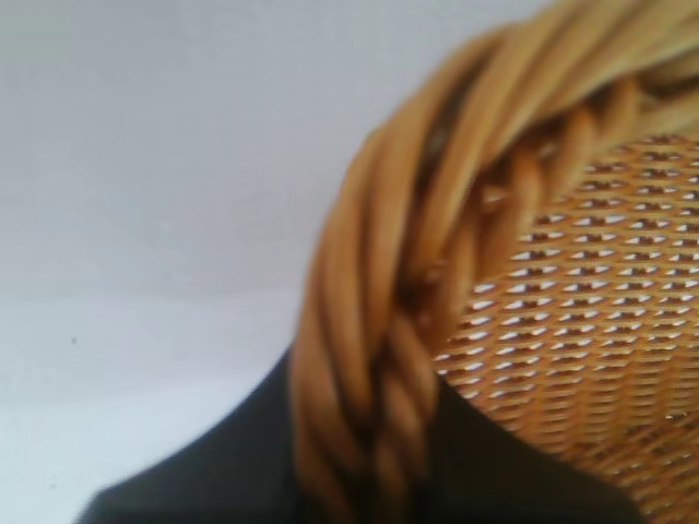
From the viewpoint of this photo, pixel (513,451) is 7 cm away.
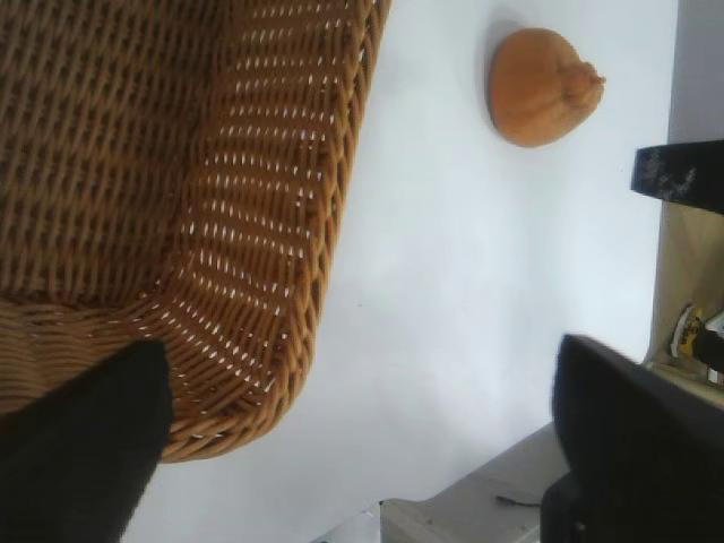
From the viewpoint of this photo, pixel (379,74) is 35 cm away.
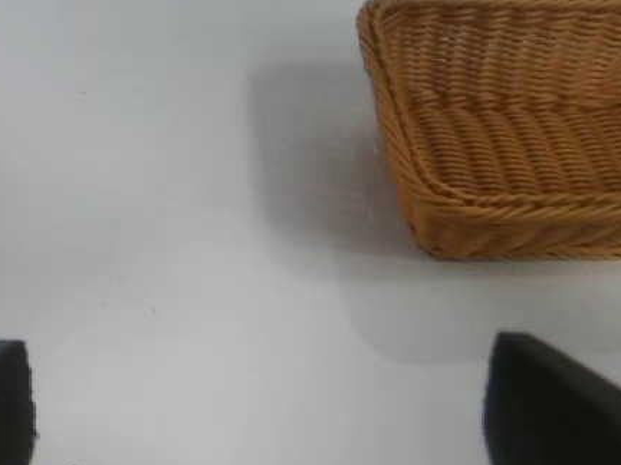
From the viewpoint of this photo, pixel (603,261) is 48 cm away.
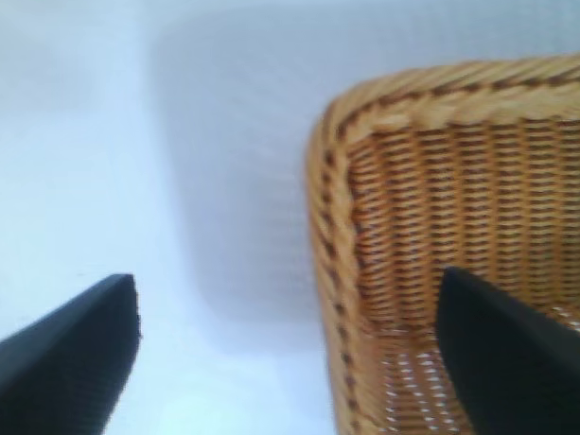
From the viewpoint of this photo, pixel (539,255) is 29 cm away.
